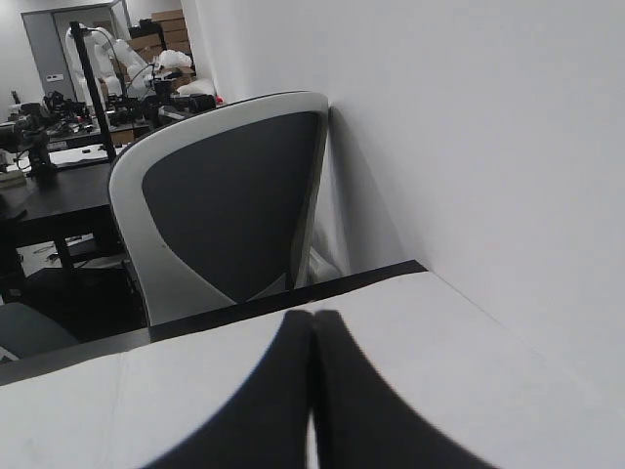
Which is at less depth: the white wall located at <469, 128> or the office chair located at <229, 205>? Reply in plain English.
Answer: The white wall is closer to the camera.
Tell me how far into the scene the spot at <274, 27> sits, measured from the camera. Reply in plain English.
Answer: The spot at <274, 27> sits about 1.021 m away.
How far do you reckon the white wall located at <469, 128> is from the office chair located at <229, 205>? Reply in plain English.
Answer: My estimate is 0.415 m.
Distance of the spot at <274, 27> relative to the spot at <421, 255>? Reply in plain English.
Answer: ~0.635 m
